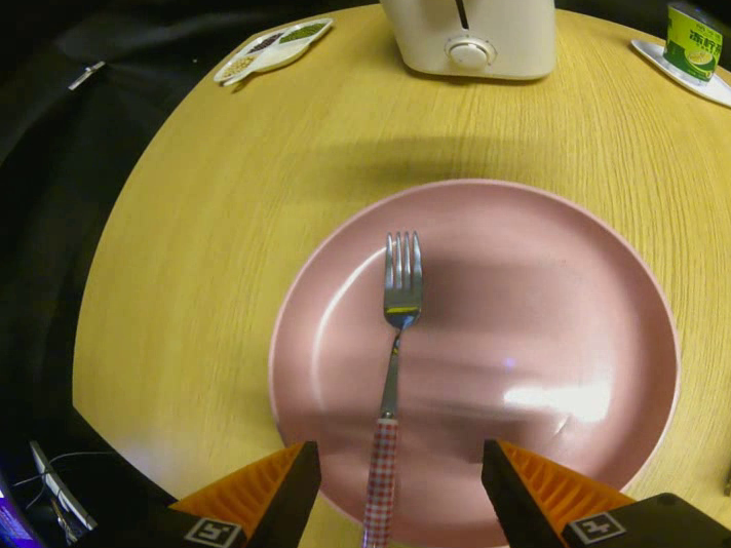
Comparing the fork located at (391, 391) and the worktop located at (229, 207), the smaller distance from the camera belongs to the fork.
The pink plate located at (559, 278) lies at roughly 15.3cm from the camera.
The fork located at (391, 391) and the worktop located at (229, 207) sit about 20.6cm from each other.
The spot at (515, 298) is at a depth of 15.9cm.
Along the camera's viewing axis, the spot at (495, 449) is 11.4cm out.
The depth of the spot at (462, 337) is 16.1cm.
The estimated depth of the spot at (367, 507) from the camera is 12.3cm.
